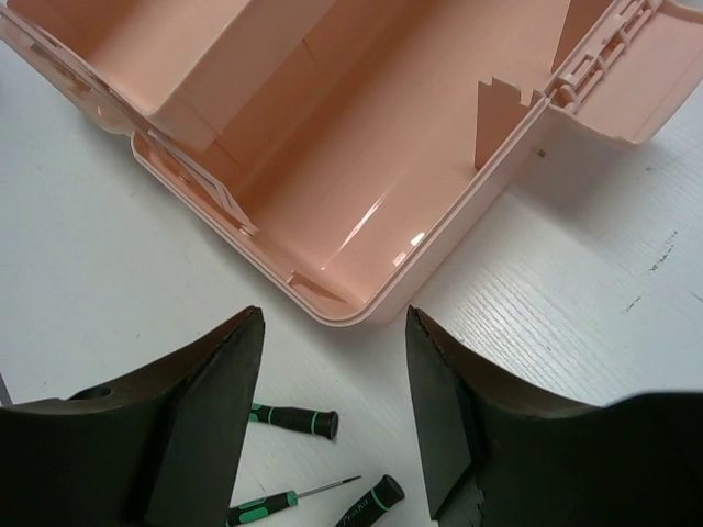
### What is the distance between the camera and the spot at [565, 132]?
32.8 cm

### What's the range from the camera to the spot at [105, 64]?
29.1 cm

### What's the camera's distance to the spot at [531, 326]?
29.5 cm

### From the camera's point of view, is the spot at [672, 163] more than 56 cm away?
No

